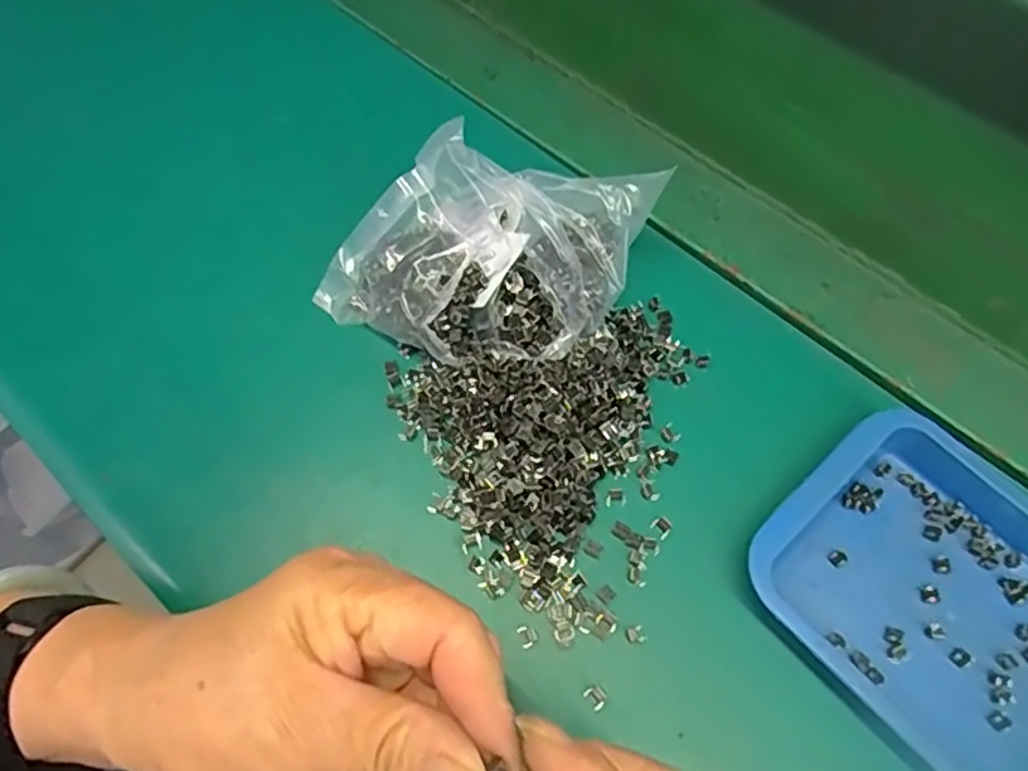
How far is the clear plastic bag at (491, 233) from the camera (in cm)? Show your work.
Edges: (376, 202), (622, 292)
Physical span ≈ 12.7 cm
Span in pixels = sqrt((622 - 376)^2 + (292 - 202)^2) = 262 px
Focal length ≈ 720 px
Distance = focal length * physical span / span in pixels = 720 * 12.7 / 262 = 34.9 cm
